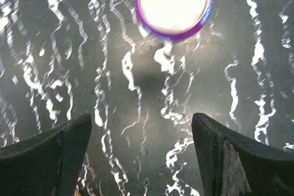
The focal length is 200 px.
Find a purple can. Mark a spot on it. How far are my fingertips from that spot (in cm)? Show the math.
Where the fingertips would meet: at (142, 116), depth ≈ 14.9 cm
Purple can: at (173, 2), depth ≈ 15.3 cm
Forward = object depth − fingertip depth = 15.3 − 14.9 = 0.4 cm
Right of the fingertips ≈ 2.4 cm
Down from the fingertips ≈ -8.7 cm
Distance = √(forward² + right² + down²) = √(0.4² + 2.4² + (-8.7)²) = 9.0 cm
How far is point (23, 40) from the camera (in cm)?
27.6
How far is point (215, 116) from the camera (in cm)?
28.6
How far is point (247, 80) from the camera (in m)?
0.274
